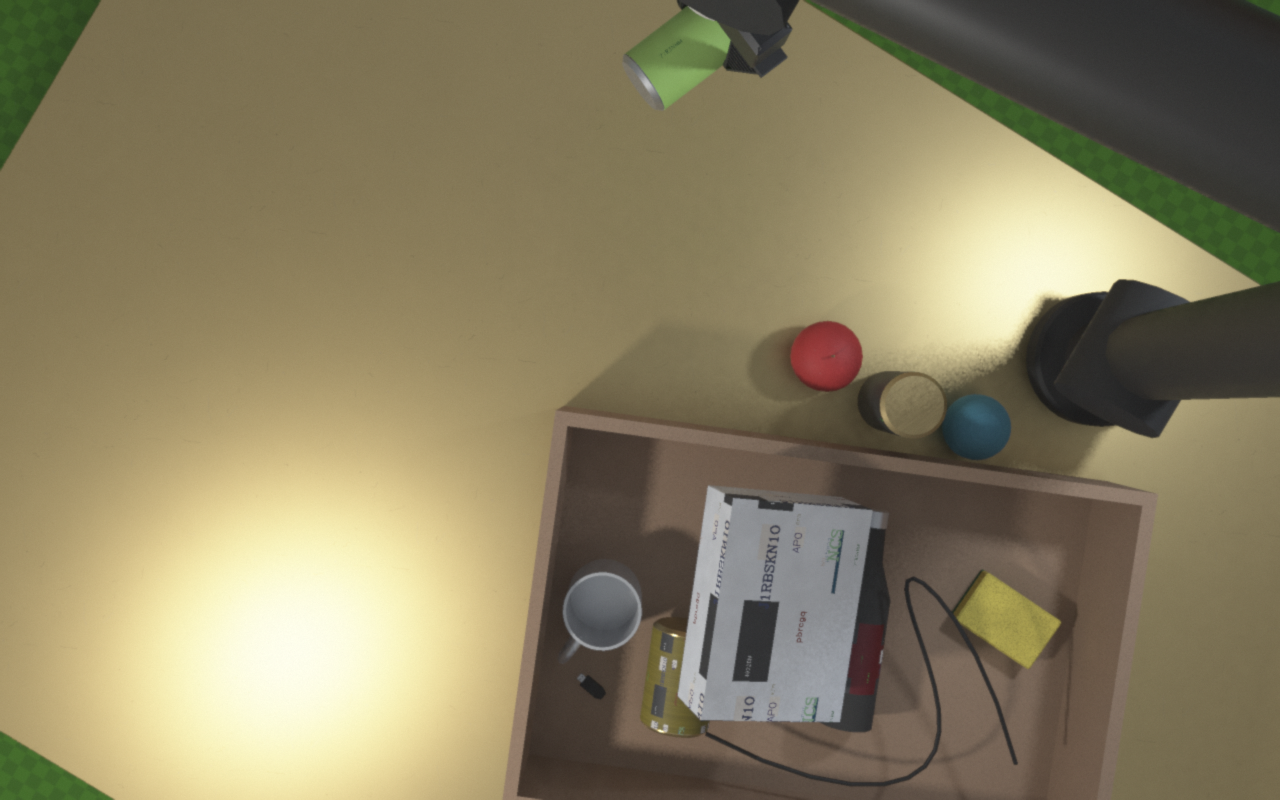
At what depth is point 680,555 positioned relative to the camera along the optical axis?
1.202m

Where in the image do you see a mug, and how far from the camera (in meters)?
(601,607), 1.200 meters

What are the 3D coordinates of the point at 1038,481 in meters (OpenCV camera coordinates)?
(0.393, 0.080, 1.082)

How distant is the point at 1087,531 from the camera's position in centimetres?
120.1

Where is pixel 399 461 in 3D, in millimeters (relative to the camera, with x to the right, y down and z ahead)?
(-263, 67, 1202)

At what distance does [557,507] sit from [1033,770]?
1.991 ft

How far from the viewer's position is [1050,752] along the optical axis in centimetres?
120.9

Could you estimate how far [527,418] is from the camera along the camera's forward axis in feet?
3.938

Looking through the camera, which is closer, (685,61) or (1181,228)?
(685,61)

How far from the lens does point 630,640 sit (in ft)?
3.954

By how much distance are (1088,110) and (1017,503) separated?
2.448ft

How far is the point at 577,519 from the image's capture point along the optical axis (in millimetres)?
1201

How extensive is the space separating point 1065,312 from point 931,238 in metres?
0.160

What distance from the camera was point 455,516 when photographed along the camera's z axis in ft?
3.950

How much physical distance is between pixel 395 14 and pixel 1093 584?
3.171 ft

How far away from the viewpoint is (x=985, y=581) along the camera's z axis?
1.178m

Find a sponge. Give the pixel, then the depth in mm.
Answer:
(1005, 619), 1179 mm

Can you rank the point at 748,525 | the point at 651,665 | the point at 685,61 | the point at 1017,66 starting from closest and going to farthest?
the point at 1017,66 < the point at 685,61 < the point at 748,525 < the point at 651,665
